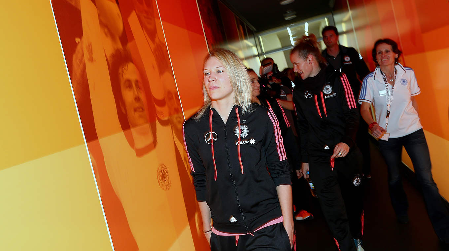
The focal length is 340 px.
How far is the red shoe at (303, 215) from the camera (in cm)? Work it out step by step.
Edges: (294, 217), (313, 215)
Real size across the line of sight ≈ 22.6 cm
Apparent size = √((313 − 294)² + (217 − 215)²) = 19 px
Depth = focal length × real size / apparent size = 340 × 22.6 / 19 = 404.4 cm
